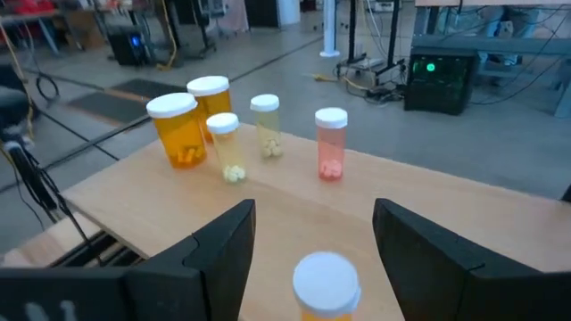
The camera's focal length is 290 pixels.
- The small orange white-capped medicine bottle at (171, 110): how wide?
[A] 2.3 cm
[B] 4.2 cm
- B
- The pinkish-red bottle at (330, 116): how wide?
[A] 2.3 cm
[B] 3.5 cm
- A
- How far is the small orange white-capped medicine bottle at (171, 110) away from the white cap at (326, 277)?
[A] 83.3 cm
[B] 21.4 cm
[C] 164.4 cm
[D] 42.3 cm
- B
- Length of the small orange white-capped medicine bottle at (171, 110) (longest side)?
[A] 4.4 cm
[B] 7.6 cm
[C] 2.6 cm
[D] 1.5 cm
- B
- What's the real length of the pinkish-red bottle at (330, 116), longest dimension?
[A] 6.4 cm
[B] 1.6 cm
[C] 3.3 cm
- A
